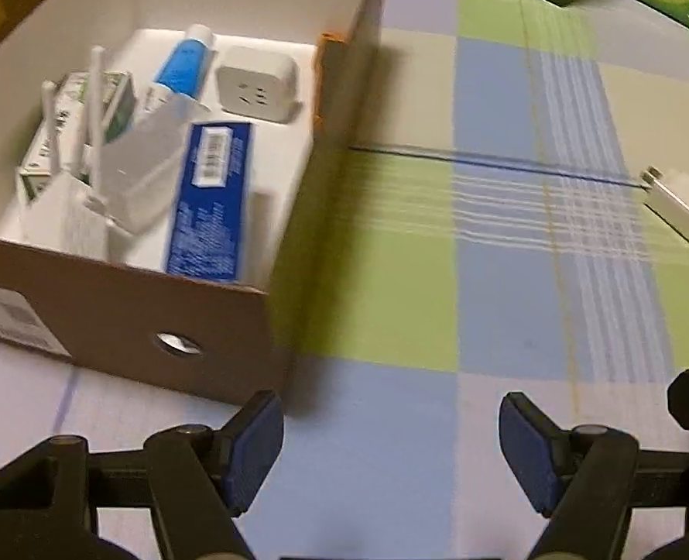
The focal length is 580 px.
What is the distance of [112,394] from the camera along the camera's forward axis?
0.302 meters

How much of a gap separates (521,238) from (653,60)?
0.325 m

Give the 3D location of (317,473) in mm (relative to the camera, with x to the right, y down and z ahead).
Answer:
(-15, 99, 284)

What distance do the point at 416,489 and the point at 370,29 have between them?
0.987 feet

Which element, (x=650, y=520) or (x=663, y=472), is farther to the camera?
(x=650, y=520)

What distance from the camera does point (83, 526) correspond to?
6.8cm

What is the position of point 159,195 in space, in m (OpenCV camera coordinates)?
(-0.125, -0.056, 0.372)

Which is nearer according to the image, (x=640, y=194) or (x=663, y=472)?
(x=663, y=472)

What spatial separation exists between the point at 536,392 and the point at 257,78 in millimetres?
286

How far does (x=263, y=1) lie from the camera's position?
18.18 inches

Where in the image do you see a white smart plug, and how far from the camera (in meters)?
(256,84), 0.405 meters

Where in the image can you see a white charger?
(682, 203)

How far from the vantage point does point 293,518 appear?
0.270m

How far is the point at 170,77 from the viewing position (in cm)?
43.8

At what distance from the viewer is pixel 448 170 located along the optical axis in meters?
0.414

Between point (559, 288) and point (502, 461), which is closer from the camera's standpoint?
point (502, 461)

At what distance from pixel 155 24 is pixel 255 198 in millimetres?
250

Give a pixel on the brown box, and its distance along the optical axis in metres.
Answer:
(97, 305), 0.237 metres

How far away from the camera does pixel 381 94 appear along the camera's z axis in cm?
45.9

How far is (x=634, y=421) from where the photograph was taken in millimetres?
302
